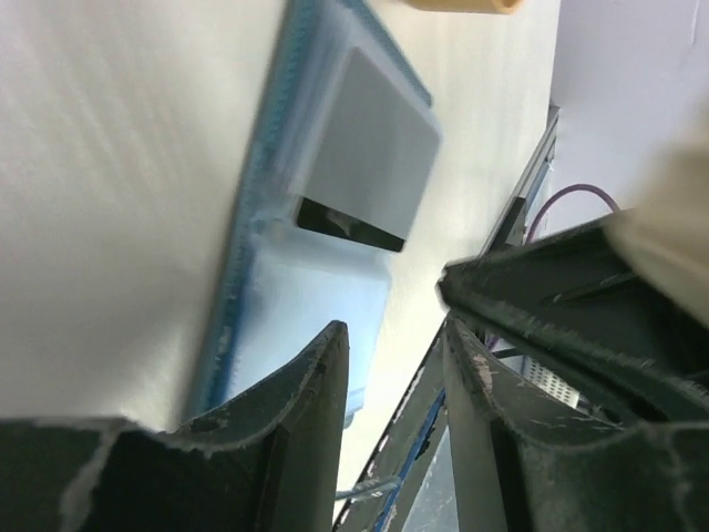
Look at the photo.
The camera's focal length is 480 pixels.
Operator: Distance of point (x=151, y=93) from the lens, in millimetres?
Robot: 102
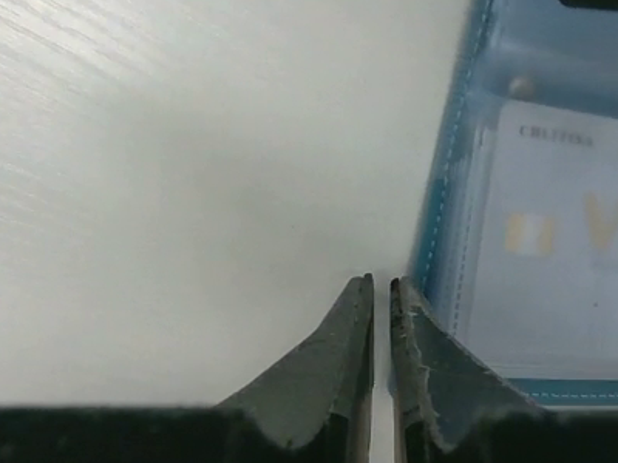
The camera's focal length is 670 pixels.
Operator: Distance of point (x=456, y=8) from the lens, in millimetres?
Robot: 135
